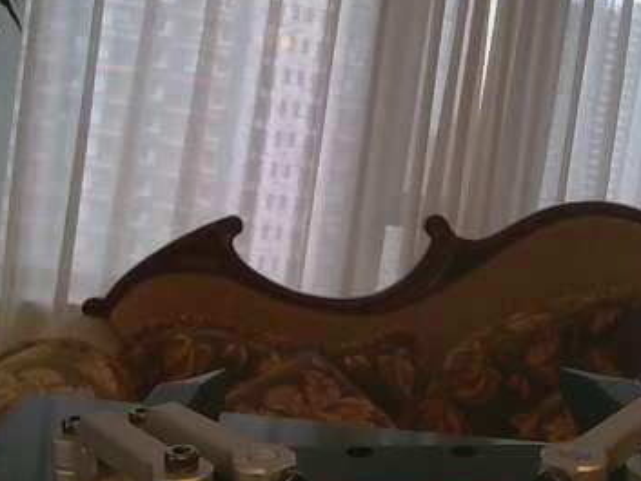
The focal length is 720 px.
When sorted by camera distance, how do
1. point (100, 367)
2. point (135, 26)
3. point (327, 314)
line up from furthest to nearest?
point (135, 26), point (327, 314), point (100, 367)

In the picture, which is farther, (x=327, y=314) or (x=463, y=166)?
(x=463, y=166)

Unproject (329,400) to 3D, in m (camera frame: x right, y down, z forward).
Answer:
(0.020, 0.341, 1.542)

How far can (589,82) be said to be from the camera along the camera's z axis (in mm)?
2583

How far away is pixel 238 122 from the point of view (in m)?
2.439

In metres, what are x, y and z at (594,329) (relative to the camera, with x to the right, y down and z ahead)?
(0.675, 0.219, 1.732)

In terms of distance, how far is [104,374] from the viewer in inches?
58.66

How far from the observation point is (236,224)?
1895 millimetres

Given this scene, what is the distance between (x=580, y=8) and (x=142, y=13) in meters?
1.557

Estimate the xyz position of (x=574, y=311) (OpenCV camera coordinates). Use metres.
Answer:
(0.634, 0.176, 1.756)

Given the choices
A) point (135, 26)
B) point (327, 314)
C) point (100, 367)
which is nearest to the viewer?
point (100, 367)

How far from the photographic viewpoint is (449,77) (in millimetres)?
2509

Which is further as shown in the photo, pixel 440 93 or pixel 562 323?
pixel 440 93

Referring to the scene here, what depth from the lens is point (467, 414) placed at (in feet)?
5.425

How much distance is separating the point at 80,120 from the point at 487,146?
1401mm

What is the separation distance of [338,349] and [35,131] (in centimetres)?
131.8

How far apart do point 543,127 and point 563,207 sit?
2.316ft

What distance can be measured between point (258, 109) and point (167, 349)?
1.080 meters

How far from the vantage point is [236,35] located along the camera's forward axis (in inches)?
94.82

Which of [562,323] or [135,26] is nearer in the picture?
[562,323]

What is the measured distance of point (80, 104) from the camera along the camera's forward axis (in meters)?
2.380

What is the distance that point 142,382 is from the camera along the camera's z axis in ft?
5.211

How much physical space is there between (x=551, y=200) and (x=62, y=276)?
1721 mm
